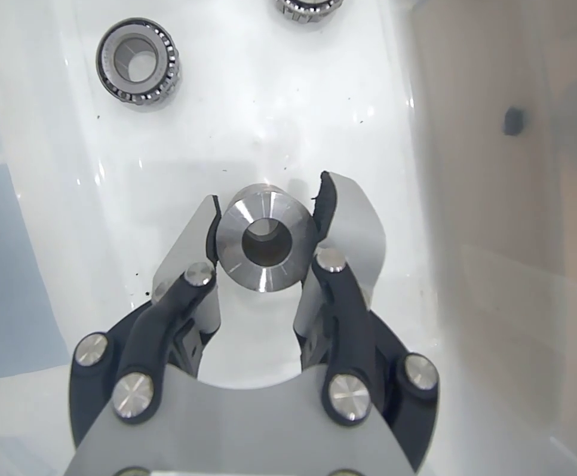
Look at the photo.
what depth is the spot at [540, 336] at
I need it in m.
Approximately 0.120 m.

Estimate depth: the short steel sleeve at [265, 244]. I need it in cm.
Around 11.3 cm.

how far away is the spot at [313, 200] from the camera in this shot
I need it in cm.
Depth: 15.3 cm.

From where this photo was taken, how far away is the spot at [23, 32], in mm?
The camera is 113 mm from the spot at [23, 32].

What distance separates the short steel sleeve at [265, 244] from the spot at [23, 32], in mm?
About 164 mm.

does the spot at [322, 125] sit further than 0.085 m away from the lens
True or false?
True.

